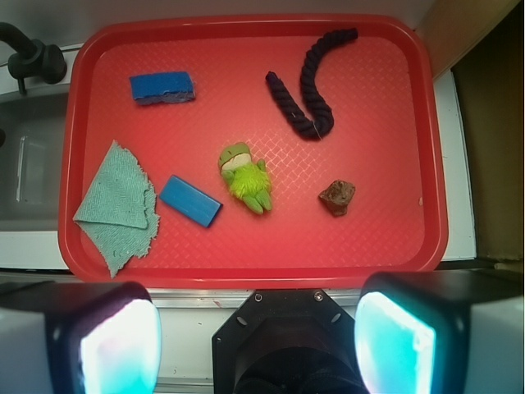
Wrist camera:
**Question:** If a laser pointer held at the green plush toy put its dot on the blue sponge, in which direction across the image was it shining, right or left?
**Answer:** Left

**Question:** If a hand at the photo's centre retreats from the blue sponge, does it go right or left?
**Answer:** Right

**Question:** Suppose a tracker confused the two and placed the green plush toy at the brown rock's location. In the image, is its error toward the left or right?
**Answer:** Right

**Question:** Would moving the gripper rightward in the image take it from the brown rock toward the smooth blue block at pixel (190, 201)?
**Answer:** No

